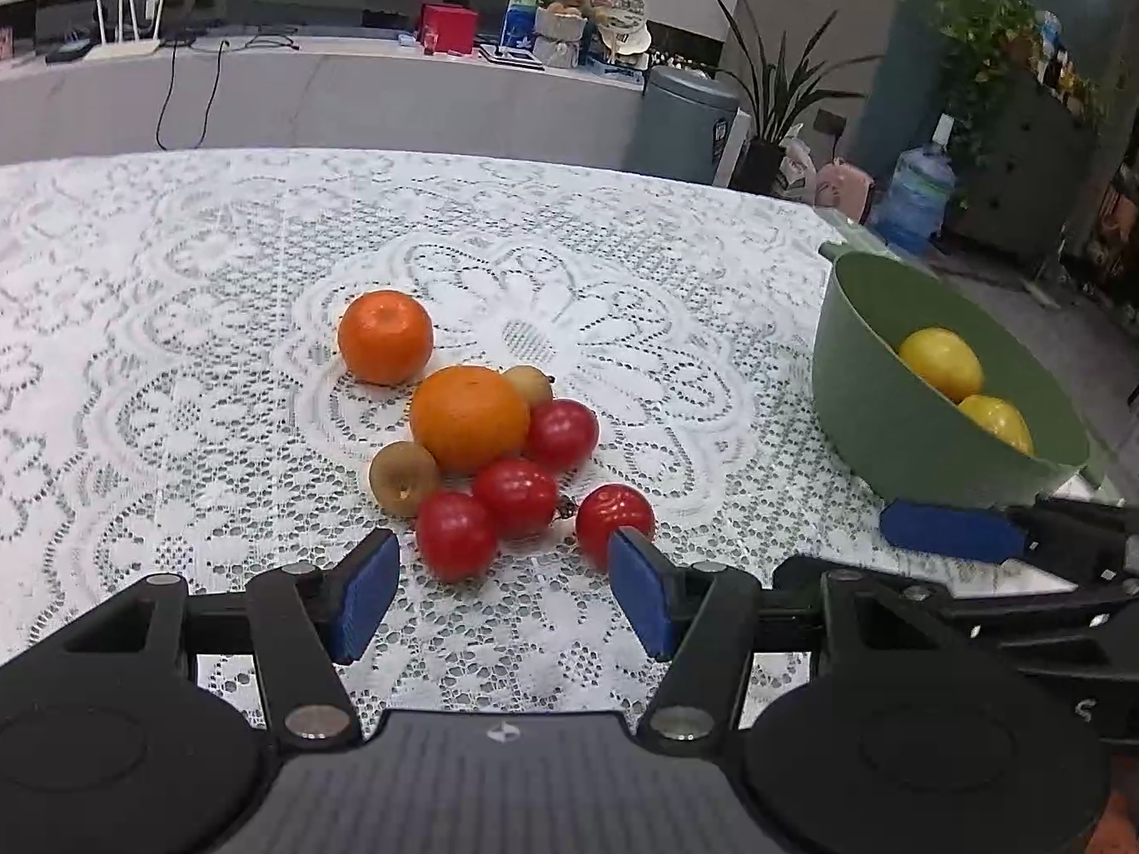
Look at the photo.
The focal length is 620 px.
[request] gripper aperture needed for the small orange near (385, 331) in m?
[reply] I'd estimate 0.043m.
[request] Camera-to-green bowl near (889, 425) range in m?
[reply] Maybe 0.254m.
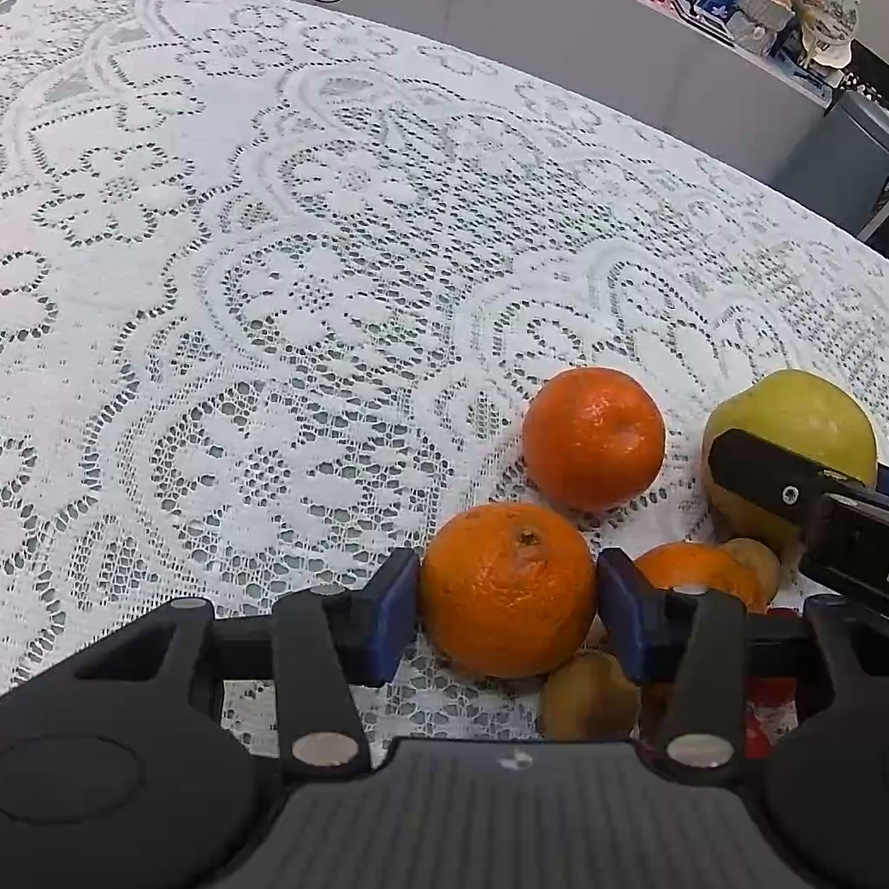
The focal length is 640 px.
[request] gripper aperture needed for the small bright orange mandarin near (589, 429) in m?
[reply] I'd estimate 0.043m.
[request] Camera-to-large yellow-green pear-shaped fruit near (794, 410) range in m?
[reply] Maybe 0.192m.
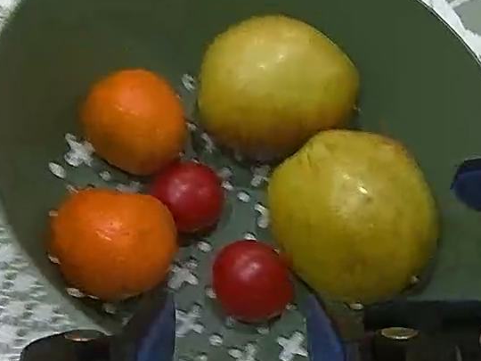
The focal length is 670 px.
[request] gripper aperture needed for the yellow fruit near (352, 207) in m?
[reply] I'd estimate 0.063m.
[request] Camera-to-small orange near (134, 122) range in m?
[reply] Maybe 0.258m.
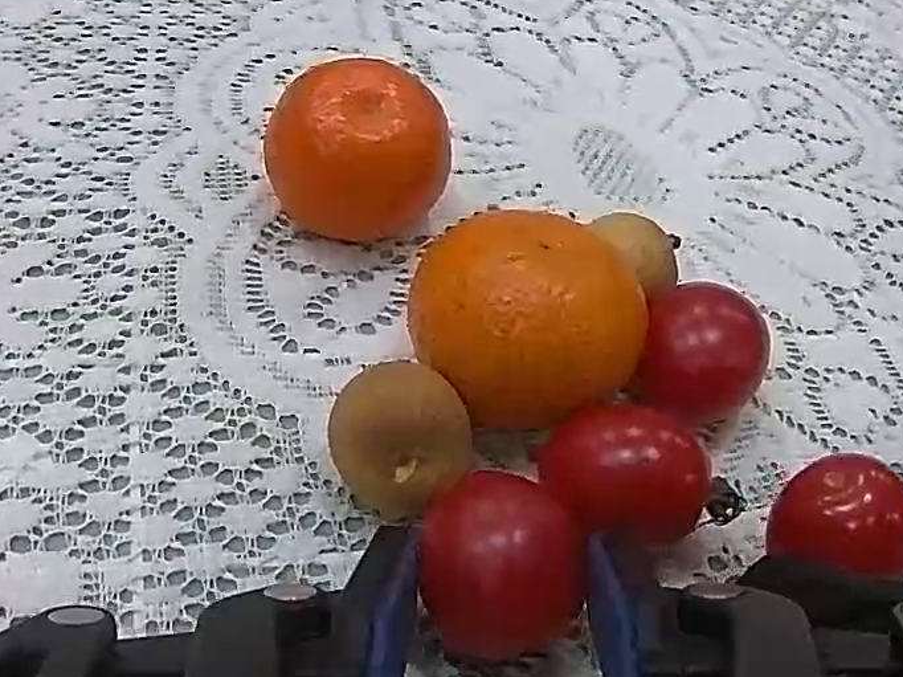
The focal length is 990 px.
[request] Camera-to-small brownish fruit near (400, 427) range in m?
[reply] Maybe 0.174m.
